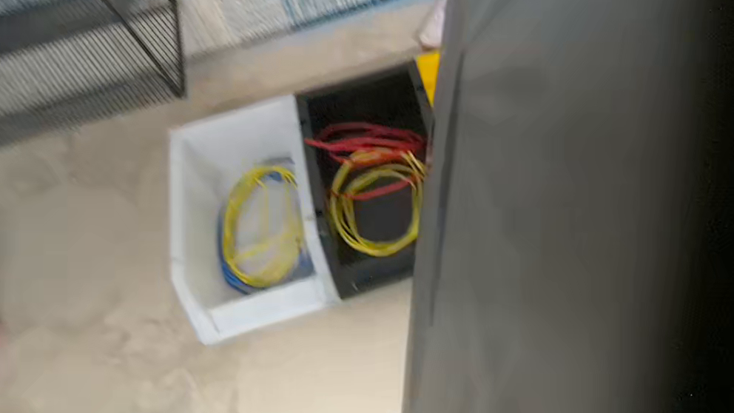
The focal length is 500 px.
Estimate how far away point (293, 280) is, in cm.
46.1
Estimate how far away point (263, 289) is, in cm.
46.4
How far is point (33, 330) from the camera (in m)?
0.480
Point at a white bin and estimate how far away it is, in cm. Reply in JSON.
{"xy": [221, 146], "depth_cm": 49.4}
